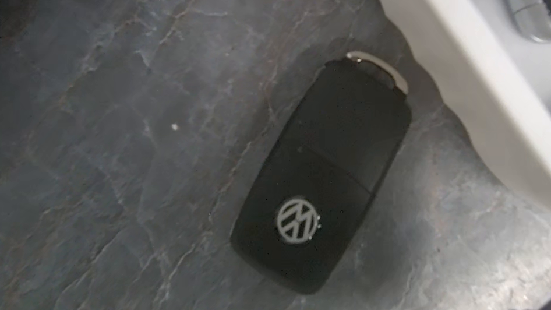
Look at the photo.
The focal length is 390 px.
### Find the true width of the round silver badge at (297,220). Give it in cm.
1.2cm

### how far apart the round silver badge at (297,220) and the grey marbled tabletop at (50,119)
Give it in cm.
Close to 8.7cm.

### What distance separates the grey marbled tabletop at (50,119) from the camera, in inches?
I'd estimate 5.0in.

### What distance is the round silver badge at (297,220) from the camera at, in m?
About 0.112m from the camera.

